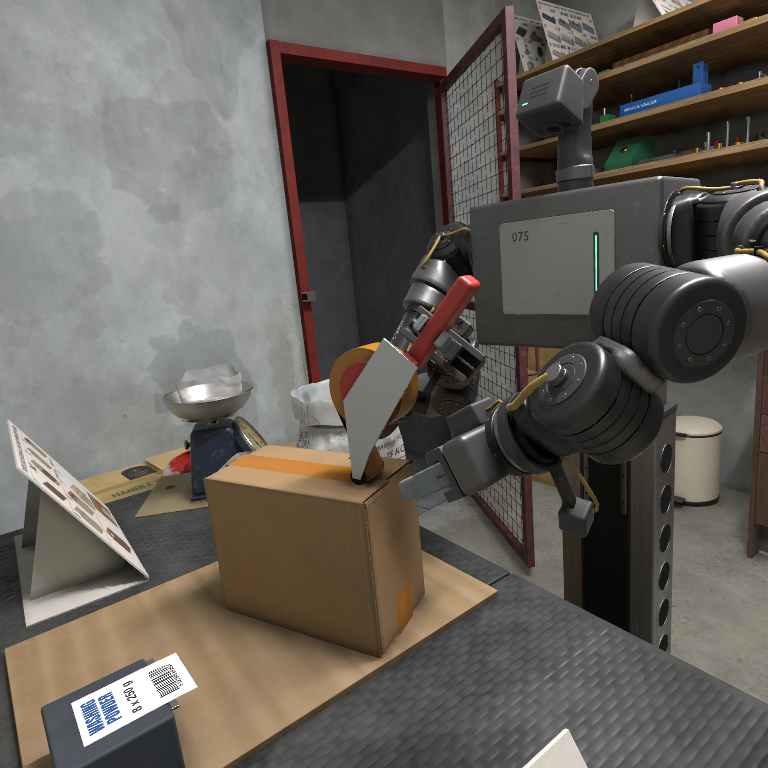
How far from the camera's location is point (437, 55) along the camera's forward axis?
96.63 inches

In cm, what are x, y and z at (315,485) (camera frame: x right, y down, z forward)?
(-9.3, 13.8, 75.5)

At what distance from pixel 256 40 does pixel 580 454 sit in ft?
5.88

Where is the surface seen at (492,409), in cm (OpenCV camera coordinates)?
(9.8, 2.3, 49.9)

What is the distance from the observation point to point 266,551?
0.79 m

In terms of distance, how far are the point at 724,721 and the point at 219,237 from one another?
184.7 centimetres

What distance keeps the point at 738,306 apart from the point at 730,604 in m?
1.96

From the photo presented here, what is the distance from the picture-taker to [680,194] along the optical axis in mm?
843

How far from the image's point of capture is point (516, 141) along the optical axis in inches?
70.92

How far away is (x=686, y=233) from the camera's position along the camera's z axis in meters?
0.83

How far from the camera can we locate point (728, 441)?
8.757 ft

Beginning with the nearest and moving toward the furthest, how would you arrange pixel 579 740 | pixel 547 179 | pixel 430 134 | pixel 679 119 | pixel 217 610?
pixel 579 740, pixel 217 610, pixel 679 119, pixel 430 134, pixel 547 179

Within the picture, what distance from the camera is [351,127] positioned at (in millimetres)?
3409

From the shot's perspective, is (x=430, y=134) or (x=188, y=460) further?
(x=430, y=134)

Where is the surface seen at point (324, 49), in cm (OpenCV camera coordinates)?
(-22.5, -126.6, 209.4)

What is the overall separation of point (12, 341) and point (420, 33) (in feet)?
6.63

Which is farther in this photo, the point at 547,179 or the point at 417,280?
the point at 547,179

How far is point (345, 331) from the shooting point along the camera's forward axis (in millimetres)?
3761

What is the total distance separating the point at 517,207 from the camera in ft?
3.24

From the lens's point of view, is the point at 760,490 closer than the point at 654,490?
No

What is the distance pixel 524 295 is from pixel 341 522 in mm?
554

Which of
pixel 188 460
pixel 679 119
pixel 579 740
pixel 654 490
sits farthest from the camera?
pixel 679 119

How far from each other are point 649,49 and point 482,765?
2780mm
